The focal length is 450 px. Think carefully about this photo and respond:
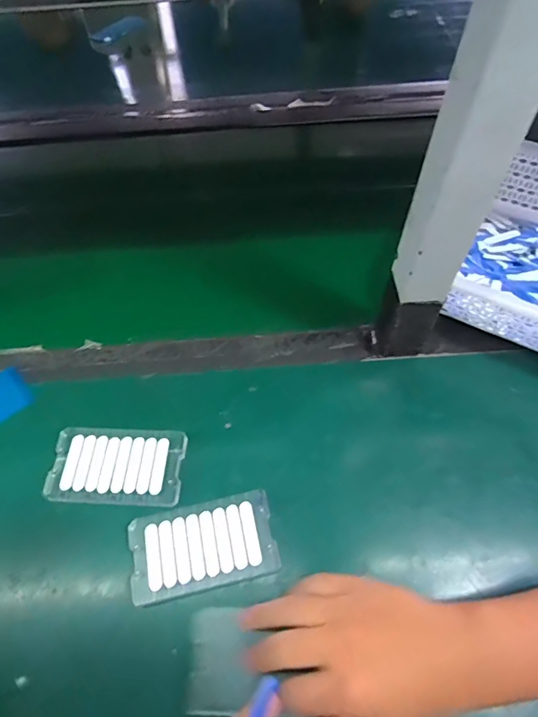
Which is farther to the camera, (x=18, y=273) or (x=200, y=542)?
(x=18, y=273)

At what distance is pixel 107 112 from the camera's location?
0.75m

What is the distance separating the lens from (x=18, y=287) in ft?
2.00

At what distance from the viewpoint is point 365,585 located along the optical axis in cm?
32.0

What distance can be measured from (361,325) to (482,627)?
304 mm

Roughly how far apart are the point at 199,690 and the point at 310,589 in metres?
0.11

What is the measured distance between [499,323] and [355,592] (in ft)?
1.01

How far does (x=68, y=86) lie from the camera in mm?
1723

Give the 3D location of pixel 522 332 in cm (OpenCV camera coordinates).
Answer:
(25.9, -2.6, 45.7)

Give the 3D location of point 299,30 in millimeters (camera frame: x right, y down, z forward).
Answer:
(74, -806, 1090)

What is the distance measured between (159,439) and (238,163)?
65.0 centimetres

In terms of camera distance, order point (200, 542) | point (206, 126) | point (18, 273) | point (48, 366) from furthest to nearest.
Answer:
point (206, 126) > point (18, 273) > point (48, 366) > point (200, 542)

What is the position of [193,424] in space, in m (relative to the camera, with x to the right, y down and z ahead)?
(-0.076, 0.067, 0.451)

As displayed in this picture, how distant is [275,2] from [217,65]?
68.9cm

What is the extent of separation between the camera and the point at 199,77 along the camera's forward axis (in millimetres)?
1838

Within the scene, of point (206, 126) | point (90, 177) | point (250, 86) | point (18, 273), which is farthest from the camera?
point (250, 86)

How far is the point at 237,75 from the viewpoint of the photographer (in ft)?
5.23

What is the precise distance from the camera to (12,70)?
1.62 m

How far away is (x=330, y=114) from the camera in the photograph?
0.72m

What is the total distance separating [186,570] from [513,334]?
392 millimetres

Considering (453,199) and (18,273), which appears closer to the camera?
(453,199)

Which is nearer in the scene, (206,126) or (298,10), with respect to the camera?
(206,126)

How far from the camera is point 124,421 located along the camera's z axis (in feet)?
1.48
